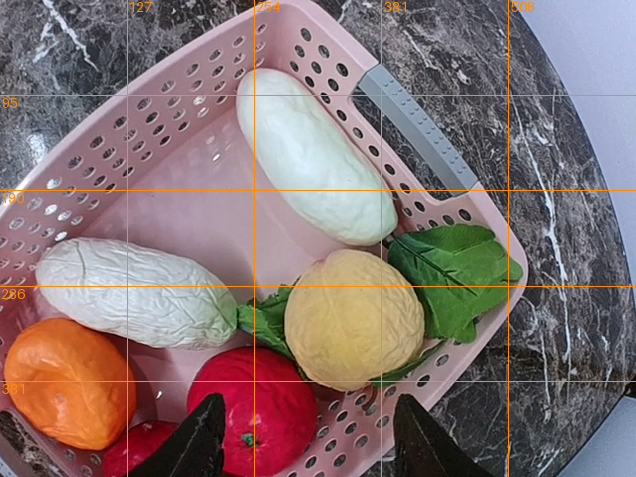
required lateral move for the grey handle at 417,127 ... Right.
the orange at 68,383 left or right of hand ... Left.
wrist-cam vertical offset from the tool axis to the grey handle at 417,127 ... Up: 7cm.
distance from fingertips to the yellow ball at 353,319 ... 6cm.
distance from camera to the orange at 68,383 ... 14cm.
